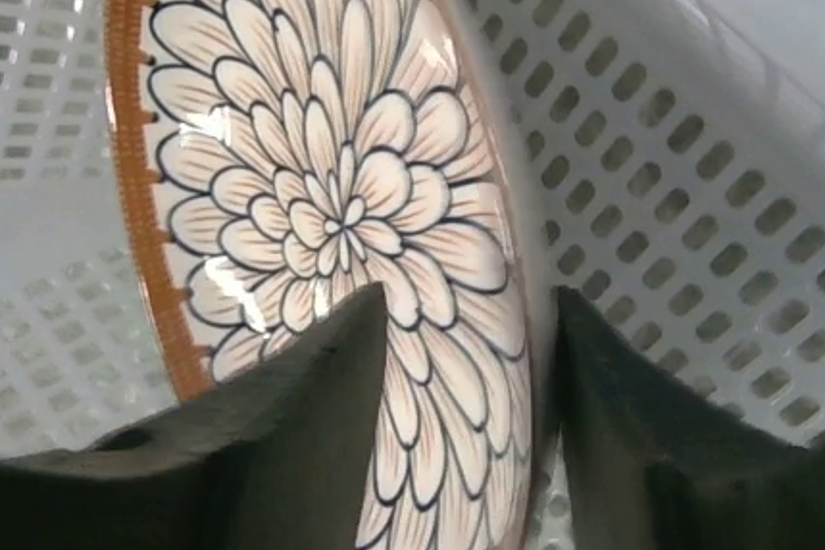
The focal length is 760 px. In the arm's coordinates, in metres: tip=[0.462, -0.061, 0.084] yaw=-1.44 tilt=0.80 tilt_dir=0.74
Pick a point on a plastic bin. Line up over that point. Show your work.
Plastic bin: at (822, 200)
Spot straight below the gripper: (479, 298)
Gap right in the picture ≈ 0.055 m
Gap up in the picture ≈ 0.015 m
Picture right, in the arm's axes = (cos(yaw), sin(yaw)) = (cos(-1.44), sin(-1.44)) = (0.130, -0.991)
Picture up, in the arm's axes = (-sin(yaw), cos(yaw)) = (0.991, 0.130)
Move = gap right · picture right + gap up · picture up = 0.055 · (0.130, -0.991) + 0.015 · (0.991, 0.130) = (0.022, -0.053) m
New position = tip + move = (0.462, -0.061) + (0.022, -0.053) = (0.484, -0.114) m
Length of the move = √(0.022² + (-0.053)²) = 0.057 m
Already lined up (within 0.02 m)? 0.057 ≥ 0.02, so no
